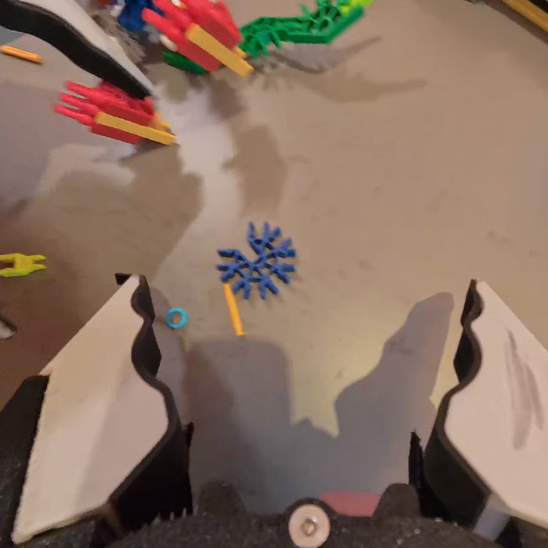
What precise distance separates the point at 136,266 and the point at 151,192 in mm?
40

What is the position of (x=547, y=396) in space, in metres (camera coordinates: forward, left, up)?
(0.069, -0.062, -0.028)

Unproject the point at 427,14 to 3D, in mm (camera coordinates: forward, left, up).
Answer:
(206, -90, 147)

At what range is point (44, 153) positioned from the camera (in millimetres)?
206

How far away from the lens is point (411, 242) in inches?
6.59

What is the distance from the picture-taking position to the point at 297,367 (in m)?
0.156

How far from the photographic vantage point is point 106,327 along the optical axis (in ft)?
0.335

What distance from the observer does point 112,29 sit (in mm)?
195

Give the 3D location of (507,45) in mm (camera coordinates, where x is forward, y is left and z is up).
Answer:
(194, -133, 127)

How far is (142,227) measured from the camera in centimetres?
18.7

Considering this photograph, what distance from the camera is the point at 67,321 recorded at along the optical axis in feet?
0.577

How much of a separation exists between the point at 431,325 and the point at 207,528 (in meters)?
0.135

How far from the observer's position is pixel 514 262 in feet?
0.518

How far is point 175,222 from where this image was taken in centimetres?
18.5
